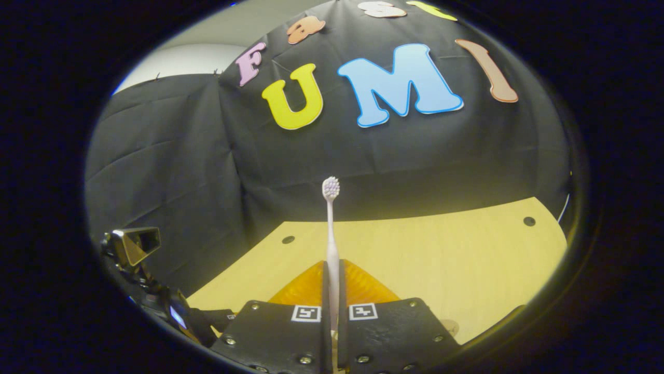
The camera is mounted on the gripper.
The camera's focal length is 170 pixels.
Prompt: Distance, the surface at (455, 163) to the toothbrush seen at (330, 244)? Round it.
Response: Approximately 49 cm

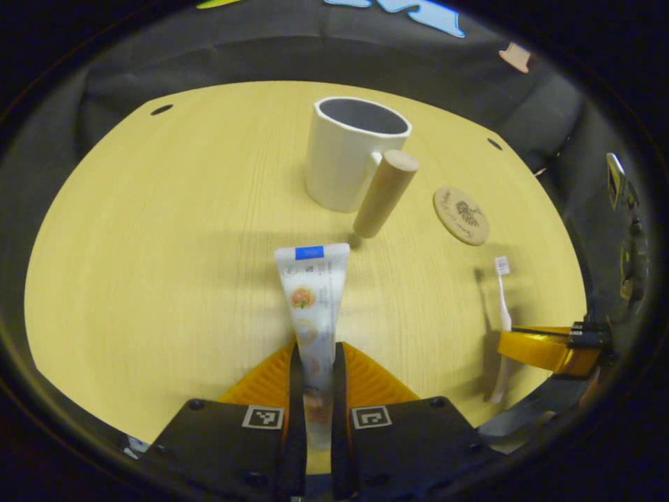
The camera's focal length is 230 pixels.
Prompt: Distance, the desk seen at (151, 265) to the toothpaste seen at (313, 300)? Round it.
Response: Approximately 17 cm

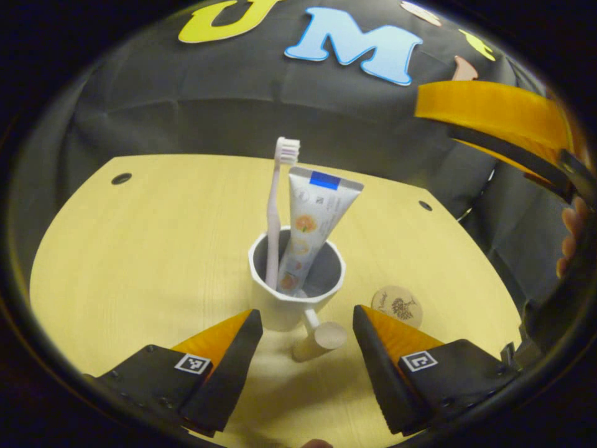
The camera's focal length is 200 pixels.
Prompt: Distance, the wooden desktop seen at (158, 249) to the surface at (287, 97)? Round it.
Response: Approximately 50 cm

